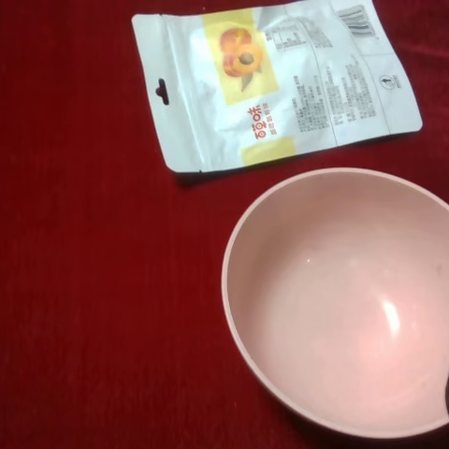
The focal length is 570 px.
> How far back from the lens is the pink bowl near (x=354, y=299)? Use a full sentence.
From the lens, the pink bowl near (x=354, y=299) is about 0.364m away.
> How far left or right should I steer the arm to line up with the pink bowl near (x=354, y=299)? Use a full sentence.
Laterally, the pink bowl near (x=354, y=299) lies away from the gripper tips by 0.099m to the right.
